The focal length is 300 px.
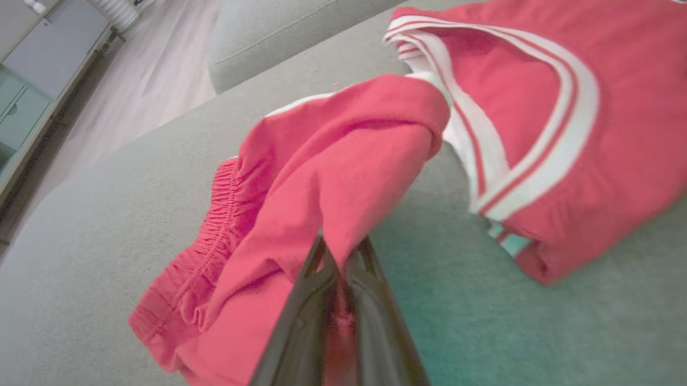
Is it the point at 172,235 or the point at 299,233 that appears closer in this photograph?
the point at 299,233

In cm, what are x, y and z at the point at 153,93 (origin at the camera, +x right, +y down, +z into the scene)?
(-102.1, -53.4, 158.3)

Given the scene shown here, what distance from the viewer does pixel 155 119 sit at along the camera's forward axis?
1.394 m

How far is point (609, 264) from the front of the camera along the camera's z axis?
128mm

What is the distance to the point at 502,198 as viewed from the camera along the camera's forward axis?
5.36 inches

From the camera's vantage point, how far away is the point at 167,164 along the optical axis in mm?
331

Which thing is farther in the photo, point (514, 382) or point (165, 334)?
point (165, 334)

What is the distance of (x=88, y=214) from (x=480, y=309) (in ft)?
1.460

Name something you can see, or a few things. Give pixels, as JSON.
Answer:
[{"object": "red cloth", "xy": [313, 174]}]

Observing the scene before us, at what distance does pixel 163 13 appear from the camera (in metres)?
2.424

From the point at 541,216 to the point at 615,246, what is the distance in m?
0.043

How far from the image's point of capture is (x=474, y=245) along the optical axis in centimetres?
15.3

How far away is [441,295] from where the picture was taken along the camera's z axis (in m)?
0.148

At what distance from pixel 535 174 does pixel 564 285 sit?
52 millimetres

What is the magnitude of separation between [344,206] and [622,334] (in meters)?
0.129

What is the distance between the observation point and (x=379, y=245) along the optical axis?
17.3 cm

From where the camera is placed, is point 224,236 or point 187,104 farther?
point 187,104

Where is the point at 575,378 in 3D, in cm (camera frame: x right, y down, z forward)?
(9.5, 7.6, 11.5)
